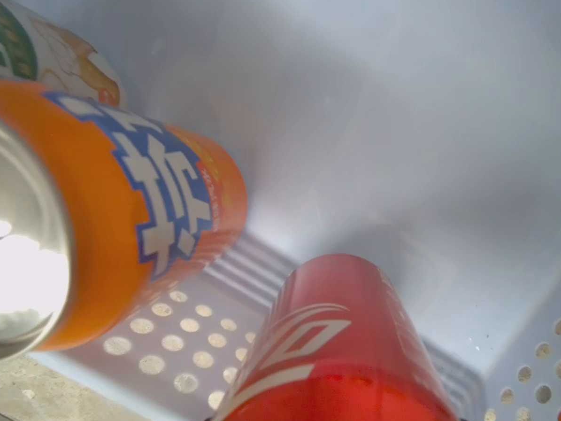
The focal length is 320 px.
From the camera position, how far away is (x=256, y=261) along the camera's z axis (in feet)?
0.61

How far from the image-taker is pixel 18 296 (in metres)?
0.08

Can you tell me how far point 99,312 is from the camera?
0.08 m

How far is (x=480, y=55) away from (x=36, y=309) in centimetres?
19.1

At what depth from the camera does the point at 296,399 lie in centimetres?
5.8

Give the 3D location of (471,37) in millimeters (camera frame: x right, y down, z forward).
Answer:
(93, -77, 151)

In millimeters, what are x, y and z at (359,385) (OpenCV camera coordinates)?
(16, 32, 58)

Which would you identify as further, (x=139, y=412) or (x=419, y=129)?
(x=419, y=129)

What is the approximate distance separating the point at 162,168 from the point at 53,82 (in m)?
0.07

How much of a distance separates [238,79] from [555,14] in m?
0.15

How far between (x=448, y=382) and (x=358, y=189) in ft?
0.41

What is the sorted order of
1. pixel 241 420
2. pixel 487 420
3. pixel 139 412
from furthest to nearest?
pixel 487 420, pixel 139 412, pixel 241 420

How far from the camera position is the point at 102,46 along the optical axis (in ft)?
0.61

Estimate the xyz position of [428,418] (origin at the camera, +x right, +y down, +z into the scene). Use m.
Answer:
(0.029, 0.039, 0.055)

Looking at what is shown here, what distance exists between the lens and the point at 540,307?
0.496ft

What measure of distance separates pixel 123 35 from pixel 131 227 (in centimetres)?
13.5

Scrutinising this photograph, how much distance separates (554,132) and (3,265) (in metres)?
0.21

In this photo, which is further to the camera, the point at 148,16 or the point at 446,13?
the point at 148,16

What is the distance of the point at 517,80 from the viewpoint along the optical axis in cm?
14.8

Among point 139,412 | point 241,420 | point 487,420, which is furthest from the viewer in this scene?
point 487,420

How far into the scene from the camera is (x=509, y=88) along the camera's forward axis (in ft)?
0.49

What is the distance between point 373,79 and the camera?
0.16 m

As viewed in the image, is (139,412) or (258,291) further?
(258,291)
